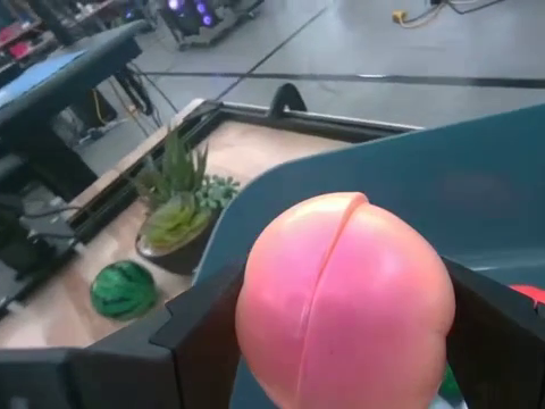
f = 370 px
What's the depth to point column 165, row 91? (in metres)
~3.996 m
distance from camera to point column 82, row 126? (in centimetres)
~370.8 cm
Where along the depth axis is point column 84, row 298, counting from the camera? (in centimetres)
~47.7 cm
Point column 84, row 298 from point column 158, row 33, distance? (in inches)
~224.2 in
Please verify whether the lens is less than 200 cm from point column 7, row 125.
Yes
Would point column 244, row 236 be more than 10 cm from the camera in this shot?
Yes
